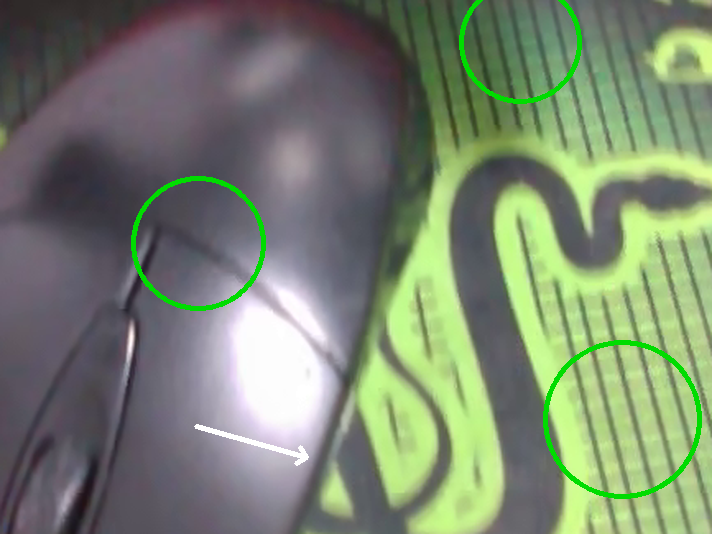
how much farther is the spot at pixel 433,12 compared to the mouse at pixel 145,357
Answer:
roughly 2.5 cm
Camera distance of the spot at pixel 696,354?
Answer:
roughly 11.8 cm
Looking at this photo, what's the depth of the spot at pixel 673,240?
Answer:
roughly 12.5 cm
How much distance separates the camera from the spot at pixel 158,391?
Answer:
roughly 11.5 cm
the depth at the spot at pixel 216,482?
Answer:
roughly 11.2 cm
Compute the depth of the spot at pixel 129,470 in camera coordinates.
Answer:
roughly 11.3 cm
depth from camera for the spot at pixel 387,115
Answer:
roughly 12.9 cm
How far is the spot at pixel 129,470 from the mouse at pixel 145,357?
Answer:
roughly 1.6 cm
